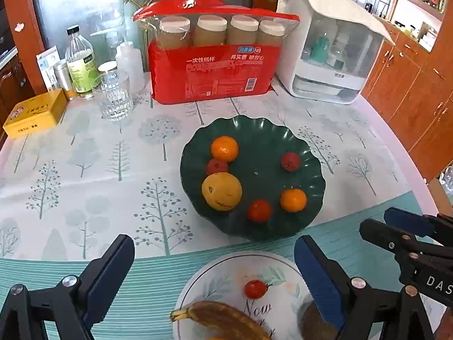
If the dark green scalloped plate at (303, 149) gets towed away from the middle of the image, which side goes first, left or right?
A: left
B: right
B
Reading across the image the way English is read, which one comes later, the brown-spotted banana at (234, 329) or the white appliance at (331, 45)?
A: the white appliance
B: the brown-spotted banana
A
With y growing downward, would a filter keeping objects whose y is greater than the y of the large yellow fruit at (222, 191) keep the cherry tomato at (255, 288)?
A: no
B: yes
B
